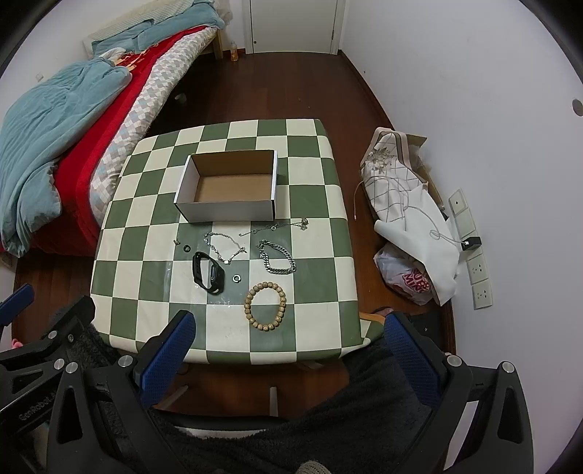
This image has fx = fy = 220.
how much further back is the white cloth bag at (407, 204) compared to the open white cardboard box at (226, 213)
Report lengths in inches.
13.5 inches
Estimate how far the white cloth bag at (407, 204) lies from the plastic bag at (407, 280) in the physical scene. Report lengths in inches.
11.2 inches
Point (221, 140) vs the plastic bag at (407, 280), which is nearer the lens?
point (221, 140)
